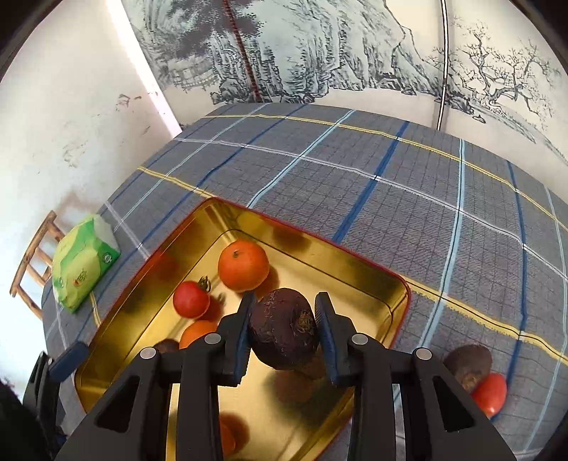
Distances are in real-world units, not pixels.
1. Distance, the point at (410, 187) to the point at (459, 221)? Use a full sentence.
Measured in 3D, the distance from the point at (410, 187) to the point at (459, 221) is 68 millimetres.
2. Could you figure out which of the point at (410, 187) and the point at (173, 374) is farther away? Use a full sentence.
Of the point at (410, 187) and the point at (173, 374), the one farther from the camera is the point at (410, 187).
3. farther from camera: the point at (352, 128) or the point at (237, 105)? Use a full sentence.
Of the point at (352, 128) and the point at (237, 105), the camera is farther from the point at (237, 105).
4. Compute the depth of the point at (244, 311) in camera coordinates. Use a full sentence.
The range from the camera to the point at (244, 311) is 98 millimetres.
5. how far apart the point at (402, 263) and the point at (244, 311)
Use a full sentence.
The distance separating the point at (402, 263) and the point at (244, 311) is roughly 134 millimetres.
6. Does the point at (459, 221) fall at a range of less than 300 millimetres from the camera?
yes
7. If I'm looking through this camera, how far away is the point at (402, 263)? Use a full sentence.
The image puts the point at (402, 263) at a depth of 163 millimetres.
